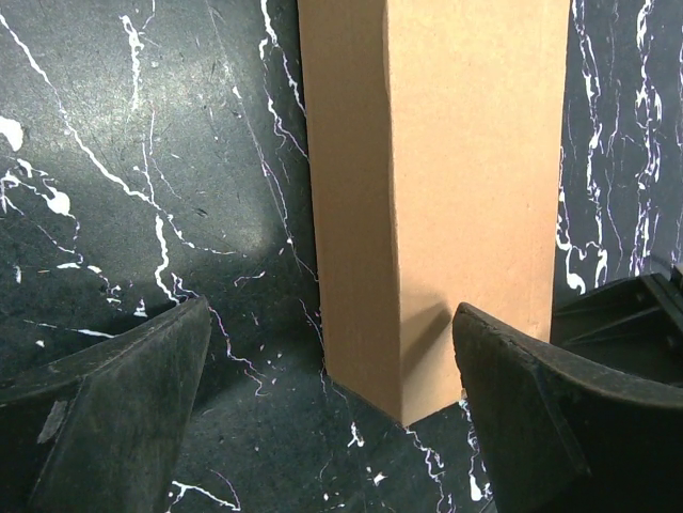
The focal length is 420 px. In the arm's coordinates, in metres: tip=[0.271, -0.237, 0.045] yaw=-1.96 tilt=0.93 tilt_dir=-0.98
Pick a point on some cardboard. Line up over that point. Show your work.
Cardboard: at (434, 95)
Where the gripper would land: (285, 296)
Error right in the picture ≈ 0.023 m
Error up in the picture ≈ 0.073 m
Picture right, in the arm's axes = (cos(yaw), sin(yaw)) = (cos(-1.96), sin(-1.96)) = (-0.379, -0.925)
Picture up, in the arm's axes = (-sin(yaw), cos(yaw)) = (0.925, -0.379)
Move = error right × picture right + error up × picture up = 0.023 × (-0.379, -0.925) + 0.073 × (0.925, -0.379) = (0.059, -0.049) m
Target = tip + move = (0.271, -0.237) + (0.059, -0.049) = (0.330, -0.286) m
Distance to move = √(0.059² + (-0.049)²) = 0.077 m
Lined up before moving (within 0.02 m)? 0.077 ≥ 0.02, so no
